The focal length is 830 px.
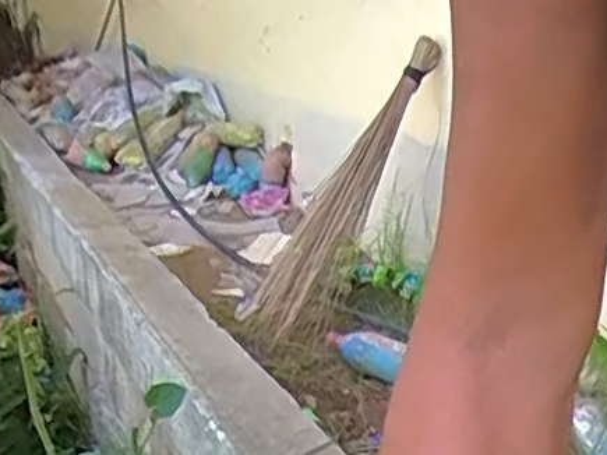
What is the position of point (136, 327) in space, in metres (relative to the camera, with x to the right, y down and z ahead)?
(-0.323, 0.193, 1.612)

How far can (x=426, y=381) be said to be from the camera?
1.013 feet

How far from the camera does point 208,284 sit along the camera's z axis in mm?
2070

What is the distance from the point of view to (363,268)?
2.065 meters

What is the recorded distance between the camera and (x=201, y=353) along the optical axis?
1496 millimetres

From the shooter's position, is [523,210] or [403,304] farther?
[403,304]

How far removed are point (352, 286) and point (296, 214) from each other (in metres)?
0.723

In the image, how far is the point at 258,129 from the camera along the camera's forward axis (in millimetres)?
2847

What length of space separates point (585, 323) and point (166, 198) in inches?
93.92

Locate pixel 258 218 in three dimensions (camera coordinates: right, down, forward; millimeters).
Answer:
(-137, -28, 2556)

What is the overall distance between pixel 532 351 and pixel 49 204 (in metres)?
2.207

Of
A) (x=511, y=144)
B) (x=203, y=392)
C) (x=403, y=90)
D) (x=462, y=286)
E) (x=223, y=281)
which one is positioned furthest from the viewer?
(x=223, y=281)

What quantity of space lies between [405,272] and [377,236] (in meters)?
0.121

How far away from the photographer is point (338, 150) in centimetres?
274.2

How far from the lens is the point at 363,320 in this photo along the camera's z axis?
1906 millimetres

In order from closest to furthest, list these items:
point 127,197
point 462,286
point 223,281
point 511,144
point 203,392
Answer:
point 511,144 < point 462,286 < point 203,392 < point 223,281 < point 127,197

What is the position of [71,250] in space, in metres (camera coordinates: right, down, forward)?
(-0.613, 0.061, 2.217)

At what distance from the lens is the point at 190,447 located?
4.500 feet

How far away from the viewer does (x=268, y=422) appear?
1272 millimetres

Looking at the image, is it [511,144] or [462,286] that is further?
[462,286]

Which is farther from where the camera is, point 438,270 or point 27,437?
point 27,437

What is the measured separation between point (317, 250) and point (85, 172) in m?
1.206

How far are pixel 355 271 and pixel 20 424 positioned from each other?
39.06 inches
